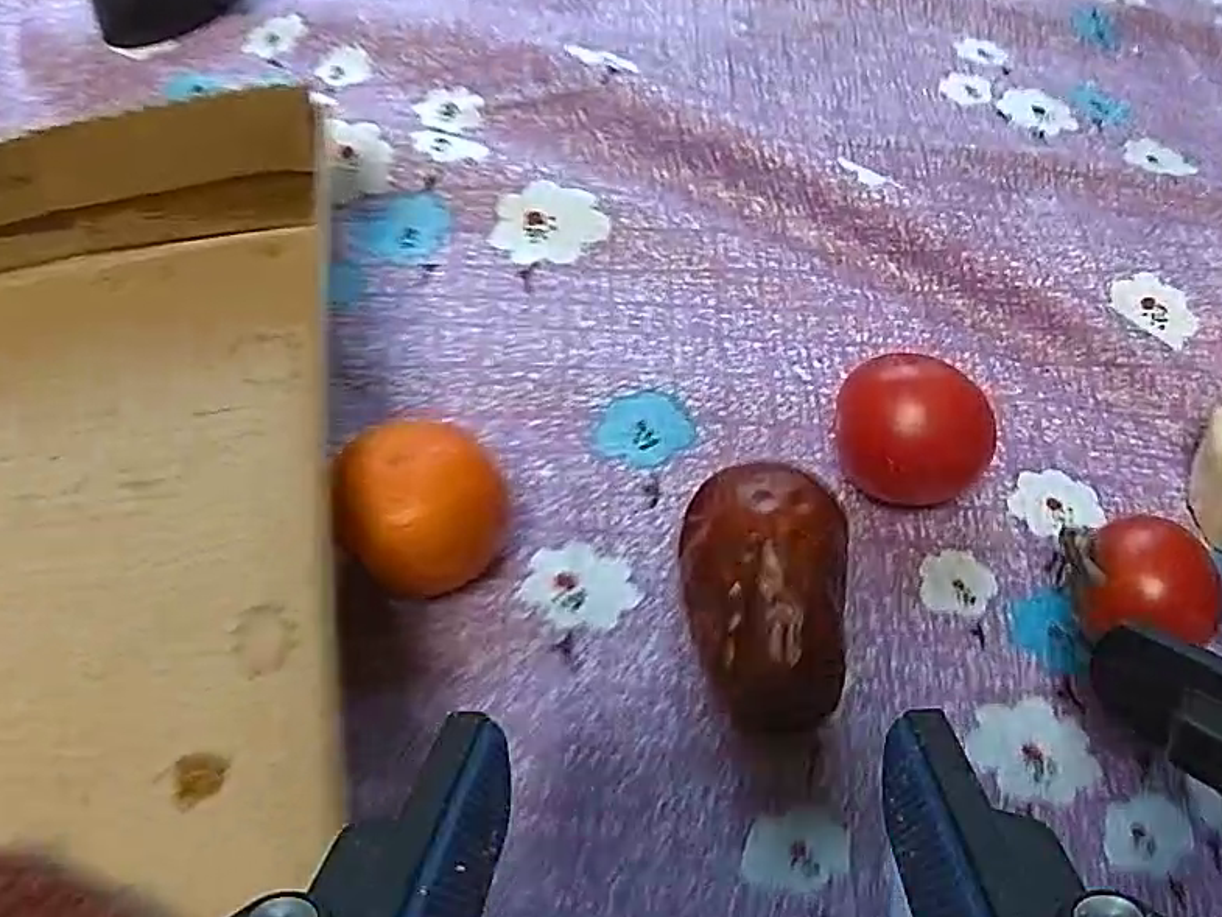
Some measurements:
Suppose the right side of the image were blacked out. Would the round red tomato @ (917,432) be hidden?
yes

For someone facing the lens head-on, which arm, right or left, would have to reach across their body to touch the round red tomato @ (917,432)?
right

